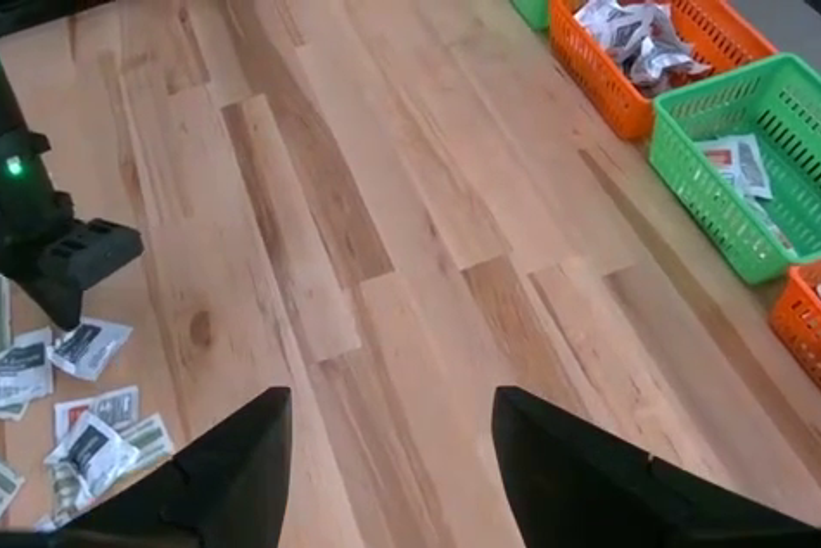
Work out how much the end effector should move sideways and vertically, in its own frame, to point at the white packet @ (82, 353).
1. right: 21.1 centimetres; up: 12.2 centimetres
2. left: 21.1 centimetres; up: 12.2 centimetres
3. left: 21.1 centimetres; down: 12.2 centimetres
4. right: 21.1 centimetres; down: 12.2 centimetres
3
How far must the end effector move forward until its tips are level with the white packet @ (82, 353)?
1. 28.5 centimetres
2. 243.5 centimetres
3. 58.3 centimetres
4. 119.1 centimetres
1
